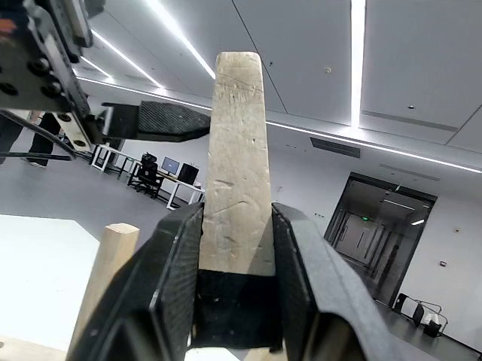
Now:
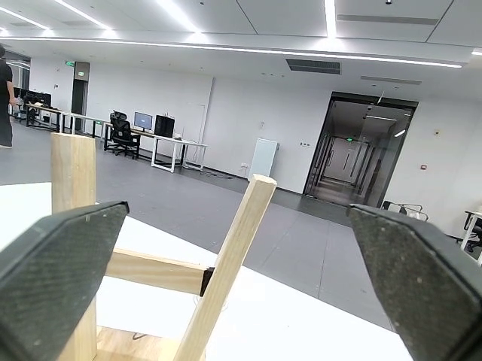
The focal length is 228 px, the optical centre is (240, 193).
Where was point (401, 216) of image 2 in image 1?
on the gripper
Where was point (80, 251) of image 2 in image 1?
on the gripper
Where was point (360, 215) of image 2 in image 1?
on the gripper
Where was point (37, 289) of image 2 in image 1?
on the gripper
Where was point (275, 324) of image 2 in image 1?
out of view
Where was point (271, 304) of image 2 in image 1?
out of view
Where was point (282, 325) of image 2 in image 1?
out of view
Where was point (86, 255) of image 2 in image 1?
on the gripper
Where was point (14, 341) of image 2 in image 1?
on the gripper
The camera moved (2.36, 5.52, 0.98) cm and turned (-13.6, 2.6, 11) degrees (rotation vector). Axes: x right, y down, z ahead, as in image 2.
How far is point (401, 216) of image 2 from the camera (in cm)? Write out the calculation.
Same point in image 1: it moves with the camera, so can't triangulate
Depth ≈ 6.7 cm
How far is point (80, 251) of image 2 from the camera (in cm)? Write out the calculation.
Same point in image 1: it moves with the camera, so can't triangulate
Depth ≈ 6.5 cm
